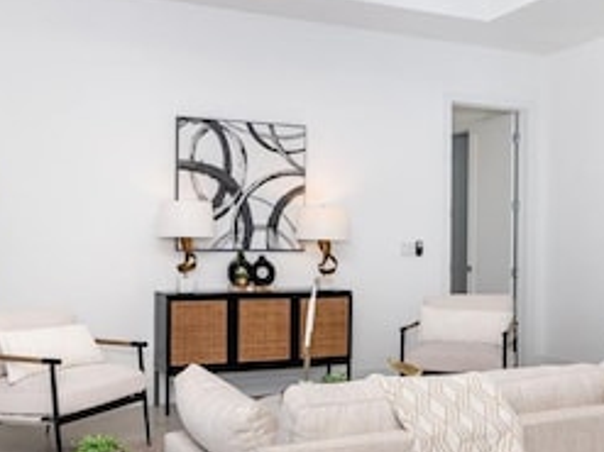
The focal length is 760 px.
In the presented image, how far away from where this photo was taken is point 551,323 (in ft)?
22.6

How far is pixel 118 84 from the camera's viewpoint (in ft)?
17.9

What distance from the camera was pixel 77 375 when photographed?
422cm

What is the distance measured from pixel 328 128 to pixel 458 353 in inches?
82.5

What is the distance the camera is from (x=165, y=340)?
523 centimetres

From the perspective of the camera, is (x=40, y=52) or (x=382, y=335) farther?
(x=382, y=335)

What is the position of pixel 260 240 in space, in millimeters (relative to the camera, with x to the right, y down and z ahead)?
(-313, 117, 5805)

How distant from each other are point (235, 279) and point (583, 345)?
3.13 m

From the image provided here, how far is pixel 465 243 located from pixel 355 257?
7.64ft

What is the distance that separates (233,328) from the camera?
209 inches

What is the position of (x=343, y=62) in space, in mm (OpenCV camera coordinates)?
(343, -1322, 6150)

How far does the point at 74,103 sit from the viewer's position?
17.5ft

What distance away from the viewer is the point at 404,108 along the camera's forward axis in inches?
251

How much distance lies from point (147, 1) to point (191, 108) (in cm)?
81

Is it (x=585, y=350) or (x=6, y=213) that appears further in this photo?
(x=585, y=350)

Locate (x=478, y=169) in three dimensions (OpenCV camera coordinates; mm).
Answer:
(1828, -577, 7780)

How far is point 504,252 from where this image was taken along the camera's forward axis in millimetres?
7210

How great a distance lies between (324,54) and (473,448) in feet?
15.0

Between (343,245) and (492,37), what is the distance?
2.21m

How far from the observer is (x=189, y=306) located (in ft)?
17.1

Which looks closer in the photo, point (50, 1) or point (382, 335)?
point (50, 1)
